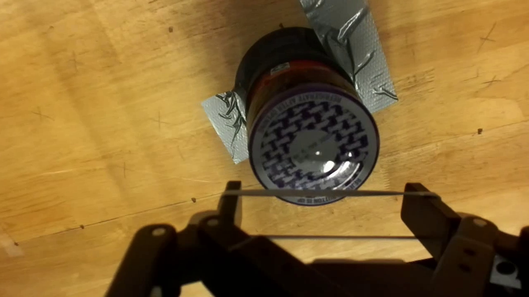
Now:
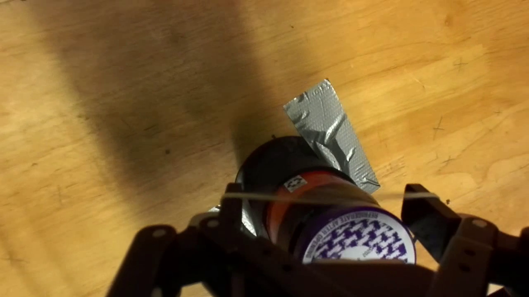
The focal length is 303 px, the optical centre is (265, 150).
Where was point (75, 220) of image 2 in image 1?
[89, 88]
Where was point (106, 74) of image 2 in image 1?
out of view
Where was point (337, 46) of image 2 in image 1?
out of view
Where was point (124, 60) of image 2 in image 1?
out of view
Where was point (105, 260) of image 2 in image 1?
[115, 130]
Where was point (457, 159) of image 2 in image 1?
[503, 82]
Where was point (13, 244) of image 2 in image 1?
[40, 101]
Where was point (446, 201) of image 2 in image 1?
[477, 130]
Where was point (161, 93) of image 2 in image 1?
out of view
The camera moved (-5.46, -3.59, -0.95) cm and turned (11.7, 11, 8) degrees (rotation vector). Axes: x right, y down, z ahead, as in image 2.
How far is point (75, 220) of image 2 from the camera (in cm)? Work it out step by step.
In image 1: (89, 88)
Lens distortion: small
Corrected for the turn = (89, 88) rotated by (-11.7, -11, -8) degrees = (0, 179)
Disparity in x = 0 - 75 = -75 px
Pixels from centre = 0 - 265 = -265 px
Depth = (focal length * move right - pixels from centre * move ahead) / disparity = (303 * (-5.46) - (-265) * (-0.95)) / (-75) = (-1654.38 - 251.75) / (-75) = -1906.13 / (-75) = 25.4 cm
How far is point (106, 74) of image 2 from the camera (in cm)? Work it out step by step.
In image 1: out of view, so can't triangulate
Depth by eye ~ 23.3 cm
